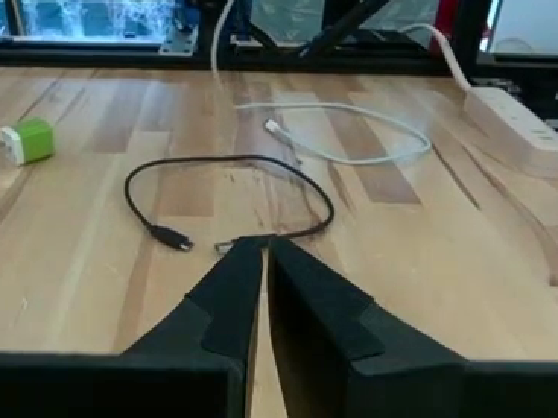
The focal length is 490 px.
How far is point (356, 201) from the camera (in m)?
0.426
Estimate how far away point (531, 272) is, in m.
0.345
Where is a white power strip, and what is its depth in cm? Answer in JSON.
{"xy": [534, 146], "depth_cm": 47.2}
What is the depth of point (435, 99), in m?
0.669
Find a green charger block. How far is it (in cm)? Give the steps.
Position in the image: (26, 139)
Endpoints: (6, 148), (52, 133)
Size in pixels = sqrt((52 - 6)^2 + (148 - 133)^2) = 48 px
Actual size: about 4.4 cm
Depth = focal length * actual size / size in pixels = 490 * 4.4 / 48 = 44.9 cm
